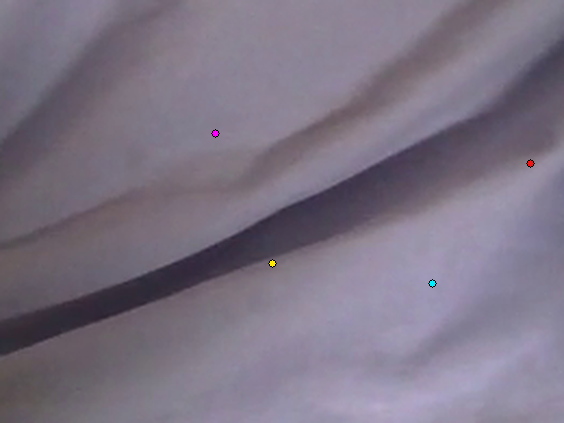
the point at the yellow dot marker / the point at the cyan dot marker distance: 4.3 cm.
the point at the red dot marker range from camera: 23.2 cm.
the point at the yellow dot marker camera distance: 19.6 cm.
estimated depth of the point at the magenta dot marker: 19.8 cm.
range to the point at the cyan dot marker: 21.3 cm.
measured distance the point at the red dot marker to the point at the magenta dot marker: 8.8 cm.
